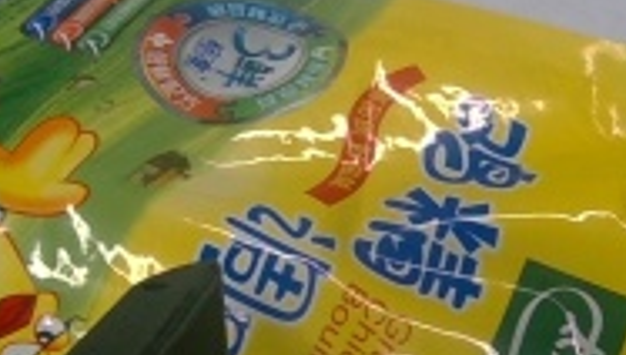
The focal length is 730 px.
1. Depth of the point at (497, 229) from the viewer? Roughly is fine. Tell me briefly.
12 cm from the camera.
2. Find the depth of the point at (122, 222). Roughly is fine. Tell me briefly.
12 cm, roughly.
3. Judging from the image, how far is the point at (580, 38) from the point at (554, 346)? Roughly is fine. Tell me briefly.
Just about 7 cm.
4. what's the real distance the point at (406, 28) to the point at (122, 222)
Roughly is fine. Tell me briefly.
Somewhere around 7 cm.
